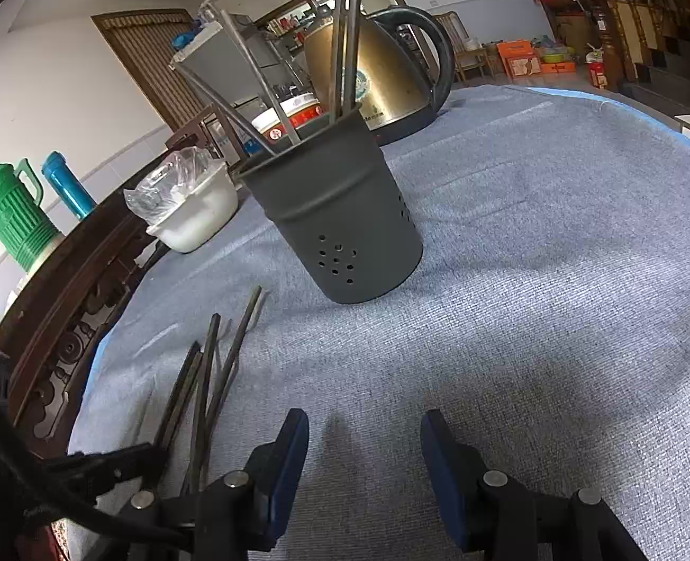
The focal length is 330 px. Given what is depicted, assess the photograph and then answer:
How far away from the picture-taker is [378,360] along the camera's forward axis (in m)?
0.158

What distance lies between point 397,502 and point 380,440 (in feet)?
0.097

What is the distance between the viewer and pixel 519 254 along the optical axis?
0.161 metres

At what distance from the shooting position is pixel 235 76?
236.9 cm

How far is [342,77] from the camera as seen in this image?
17.5cm

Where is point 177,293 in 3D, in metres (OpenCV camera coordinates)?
(-0.228, 0.011, 0.402)

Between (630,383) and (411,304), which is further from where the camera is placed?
(411,304)

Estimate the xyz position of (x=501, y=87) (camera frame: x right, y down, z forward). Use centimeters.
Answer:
(26.0, -35.1, 44.8)

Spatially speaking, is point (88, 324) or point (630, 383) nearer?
point (630, 383)

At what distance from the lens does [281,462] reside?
0.083m

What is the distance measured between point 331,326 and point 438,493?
125 millimetres

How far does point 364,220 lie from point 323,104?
0.353m

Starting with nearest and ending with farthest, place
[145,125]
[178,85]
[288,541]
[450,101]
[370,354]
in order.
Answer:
[288,541], [370,354], [450,101], [145,125], [178,85]

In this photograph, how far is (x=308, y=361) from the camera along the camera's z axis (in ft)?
0.596

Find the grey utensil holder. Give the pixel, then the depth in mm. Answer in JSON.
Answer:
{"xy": [339, 222], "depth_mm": 163}

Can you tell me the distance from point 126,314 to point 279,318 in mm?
439

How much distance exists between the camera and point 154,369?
28.3 centimetres

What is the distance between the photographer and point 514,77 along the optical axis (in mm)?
2873
